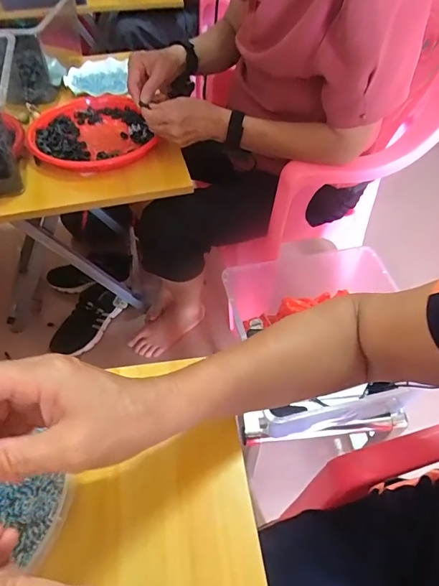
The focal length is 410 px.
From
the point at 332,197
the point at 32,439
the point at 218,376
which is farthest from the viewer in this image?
the point at 332,197

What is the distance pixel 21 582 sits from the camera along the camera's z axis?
19.8 centimetres

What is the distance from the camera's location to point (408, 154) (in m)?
0.713

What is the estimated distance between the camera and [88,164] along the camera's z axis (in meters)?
0.670

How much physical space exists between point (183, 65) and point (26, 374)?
67.3 cm

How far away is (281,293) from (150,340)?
38.5cm

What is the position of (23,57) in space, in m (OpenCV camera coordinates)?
(-0.414, -0.497, 0.855)

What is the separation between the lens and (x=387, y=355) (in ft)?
1.113

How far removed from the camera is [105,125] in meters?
0.775

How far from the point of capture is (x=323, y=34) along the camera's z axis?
1.873 feet

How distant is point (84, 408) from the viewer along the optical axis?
0.234m

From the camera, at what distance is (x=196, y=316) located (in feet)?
3.327

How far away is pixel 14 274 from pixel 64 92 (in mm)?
575

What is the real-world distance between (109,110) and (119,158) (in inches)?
7.07

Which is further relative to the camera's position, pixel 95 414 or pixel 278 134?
pixel 278 134

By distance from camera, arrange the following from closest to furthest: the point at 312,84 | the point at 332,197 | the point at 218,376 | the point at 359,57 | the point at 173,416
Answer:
the point at 173,416 < the point at 218,376 < the point at 312,84 < the point at 359,57 < the point at 332,197

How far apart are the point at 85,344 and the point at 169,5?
1139mm

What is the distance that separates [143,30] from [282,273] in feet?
3.511

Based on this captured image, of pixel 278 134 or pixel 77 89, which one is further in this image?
pixel 77 89

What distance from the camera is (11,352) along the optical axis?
1.014m

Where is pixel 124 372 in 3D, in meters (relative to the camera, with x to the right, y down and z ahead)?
(-0.095, 0.079, 0.404)

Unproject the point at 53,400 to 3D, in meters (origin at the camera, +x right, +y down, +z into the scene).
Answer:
(-0.094, 0.061, 0.230)

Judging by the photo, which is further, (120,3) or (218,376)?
(120,3)
